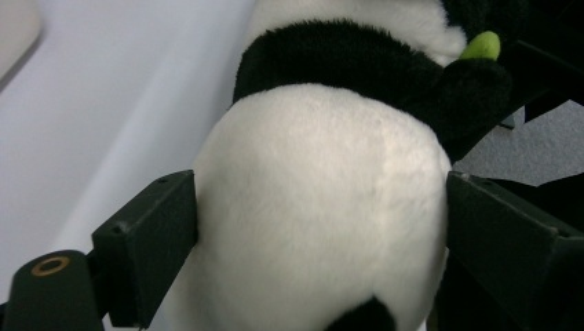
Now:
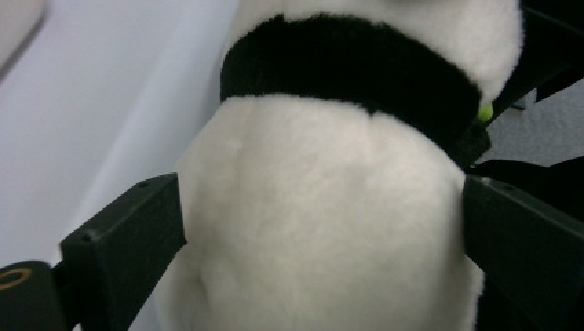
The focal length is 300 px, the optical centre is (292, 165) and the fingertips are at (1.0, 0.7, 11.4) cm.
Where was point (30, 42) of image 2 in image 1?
[31, 55]
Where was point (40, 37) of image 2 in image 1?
[40, 51]
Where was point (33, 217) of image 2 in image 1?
[28, 223]
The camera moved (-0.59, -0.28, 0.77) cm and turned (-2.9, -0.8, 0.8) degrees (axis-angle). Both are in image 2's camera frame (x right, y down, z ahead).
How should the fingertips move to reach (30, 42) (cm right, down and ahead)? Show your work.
Match in image 1: (31, 55)
Lens distortion: small
With the camera's turn undone = (31, 55) rotated by (2.9, 0.8, -0.8) degrees = (32, 43)
Disparity in x = 32 − 30 = 2 px, too small to triangulate
Depth by eye ≈ 21.5 cm
Right of the camera = (x − centre x) × depth ÷ focal length = (30 − 292) × 21.5 ÷ 300 = -18.8 cm
Down from the camera = (y − centre y) × depth ÷ focal length = (42 − 165) × 21.5 ÷ 300 = -8.8 cm
From the fingertips = (right, down, depth) − fingertips = (-18.8, -8.8, 21.5) − (1.0, 0.7, 11.4) = (-19.8, -9.5, 10.1) cm
Between the fingers? no
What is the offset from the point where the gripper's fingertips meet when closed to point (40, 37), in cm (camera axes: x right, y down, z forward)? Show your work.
Match in image 1: (40, 51)
Lens distortion: small
With the camera's turn undone = (40, 51) rotated by (2.9, 0.8, -0.8) degrees = (40, 38)
Disparity in y = 38 − 37 = 1 px, too small to triangulate
Depth by eye ≈ 21.8 cm
Right of the camera ≈ -18.5 cm
Down from the camera ≈ -9.4 cm
From the fingertips = (right, down, depth) − fingertips = (-18.5, -9.4, 21.8) − (1.0, 0.7, 11.4) = (-19.5, -10.1, 10.4) cm
Between the fingers? no
